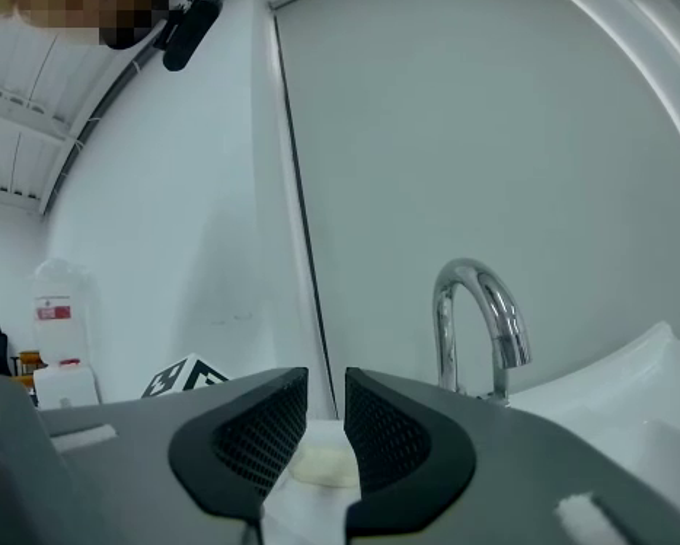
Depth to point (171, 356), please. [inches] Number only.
17.5
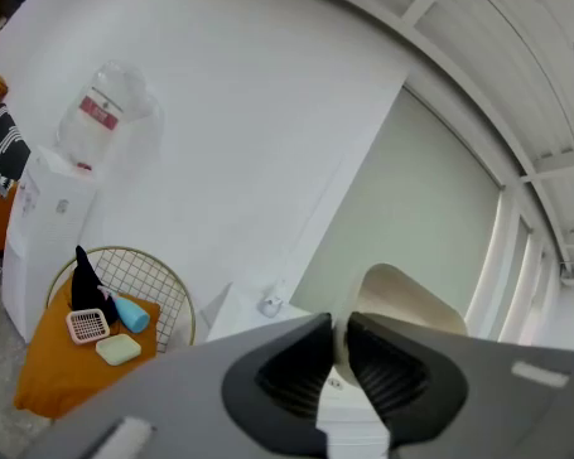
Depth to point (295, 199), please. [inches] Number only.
32.0
